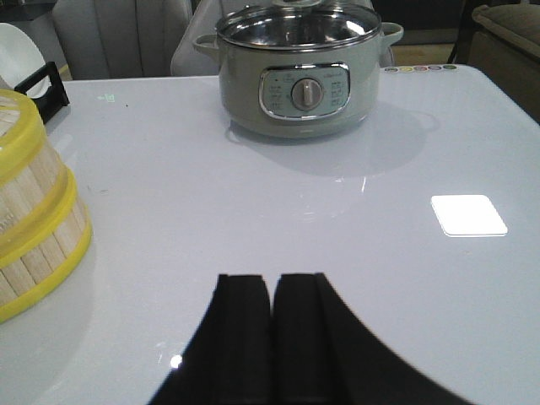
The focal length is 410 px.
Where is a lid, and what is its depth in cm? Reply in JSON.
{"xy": [325, 21], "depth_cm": 59.9}
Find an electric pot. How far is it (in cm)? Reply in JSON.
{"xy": [299, 67], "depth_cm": 52.4}
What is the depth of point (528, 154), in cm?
55.4
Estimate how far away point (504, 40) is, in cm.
136.8
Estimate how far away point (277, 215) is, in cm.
47.1
